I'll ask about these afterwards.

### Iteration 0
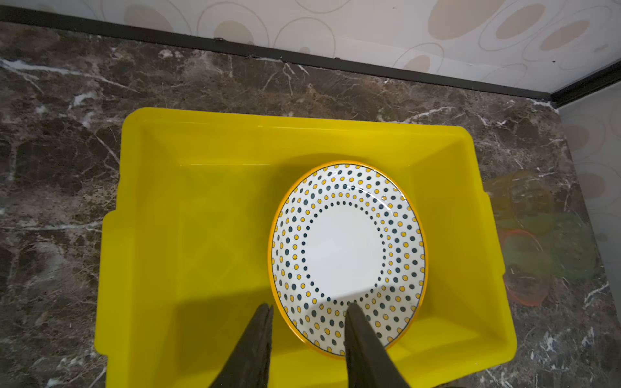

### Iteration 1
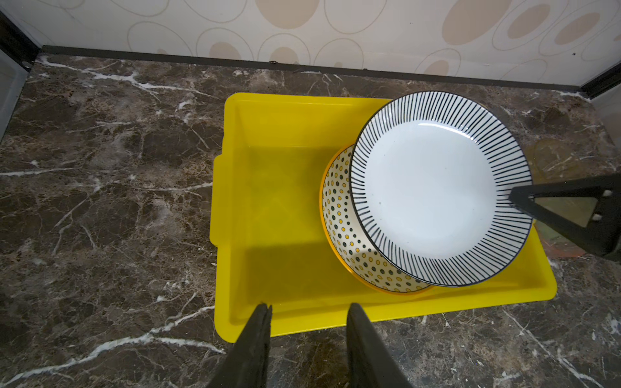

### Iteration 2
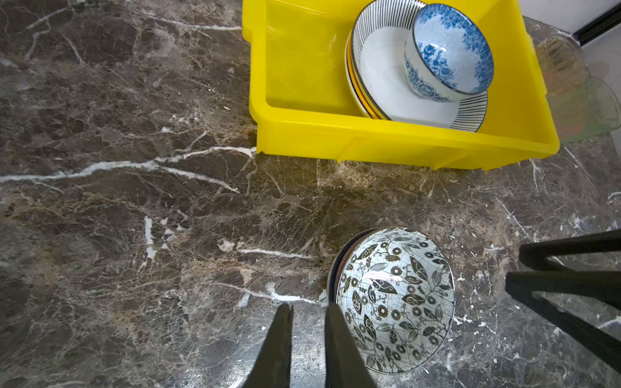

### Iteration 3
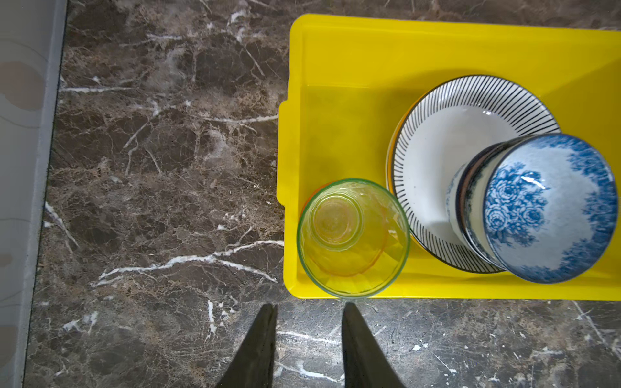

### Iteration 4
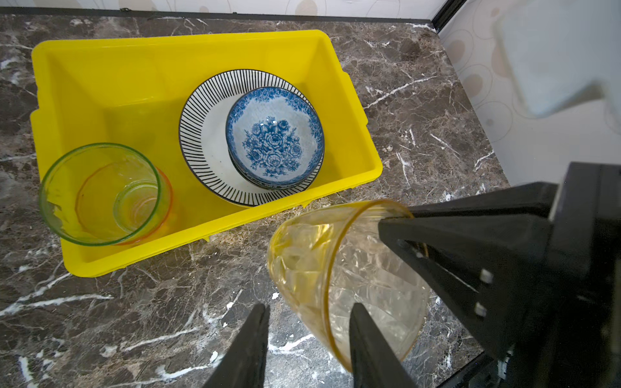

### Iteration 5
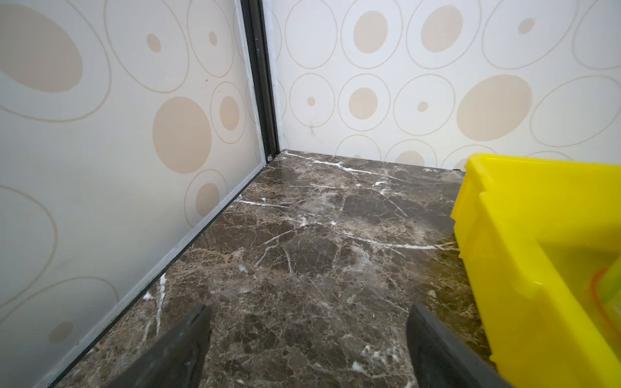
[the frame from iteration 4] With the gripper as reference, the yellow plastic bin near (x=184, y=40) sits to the left.
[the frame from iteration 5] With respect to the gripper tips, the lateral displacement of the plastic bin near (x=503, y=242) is 134 mm right.
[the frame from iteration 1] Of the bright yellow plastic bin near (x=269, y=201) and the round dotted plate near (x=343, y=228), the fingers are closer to the round dotted plate.
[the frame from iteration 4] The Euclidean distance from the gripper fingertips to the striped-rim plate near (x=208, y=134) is 294 mm.
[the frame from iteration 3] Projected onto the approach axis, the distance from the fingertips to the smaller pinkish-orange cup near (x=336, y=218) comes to 154 mm.
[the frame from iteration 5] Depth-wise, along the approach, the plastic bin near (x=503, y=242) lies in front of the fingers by 54 mm.
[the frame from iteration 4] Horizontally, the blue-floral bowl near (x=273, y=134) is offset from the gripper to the left.
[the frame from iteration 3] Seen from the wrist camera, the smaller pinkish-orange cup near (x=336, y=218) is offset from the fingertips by 35 mm right.
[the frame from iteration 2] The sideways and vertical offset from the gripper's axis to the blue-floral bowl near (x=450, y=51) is 203 mm right and 119 mm up.
